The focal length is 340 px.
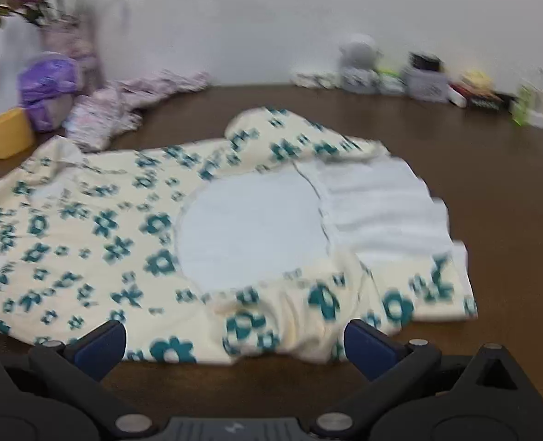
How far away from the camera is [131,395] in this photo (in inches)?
6.94

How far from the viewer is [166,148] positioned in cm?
44.5

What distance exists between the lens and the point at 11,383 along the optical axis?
0.172 feet

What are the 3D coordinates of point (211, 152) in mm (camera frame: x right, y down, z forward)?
(-73, -85, 418)

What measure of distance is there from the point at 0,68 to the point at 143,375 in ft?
3.50

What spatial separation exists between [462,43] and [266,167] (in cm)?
64.0

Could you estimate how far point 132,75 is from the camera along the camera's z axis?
0.76 m

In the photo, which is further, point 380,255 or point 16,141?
point 16,141

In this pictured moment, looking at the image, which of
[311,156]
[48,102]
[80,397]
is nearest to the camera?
[80,397]

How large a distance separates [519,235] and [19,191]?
0.61 metres

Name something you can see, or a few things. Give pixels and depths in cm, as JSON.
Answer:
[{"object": "pink patterned garment", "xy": [125, 103], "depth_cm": 53.4}, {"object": "round brown table", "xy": [512, 184], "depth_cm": 37.7}, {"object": "yellow mug", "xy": [3, 140], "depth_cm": 49.5}]

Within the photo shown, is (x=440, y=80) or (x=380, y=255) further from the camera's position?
(x=440, y=80)

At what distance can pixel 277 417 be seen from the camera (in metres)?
0.17

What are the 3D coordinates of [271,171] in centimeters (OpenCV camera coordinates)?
(0.0, -5.5, 38.7)

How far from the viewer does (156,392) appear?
0.588 ft

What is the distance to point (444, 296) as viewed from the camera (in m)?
0.21

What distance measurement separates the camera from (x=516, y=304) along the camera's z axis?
22.4cm

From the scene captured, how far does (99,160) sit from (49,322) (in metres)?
0.28
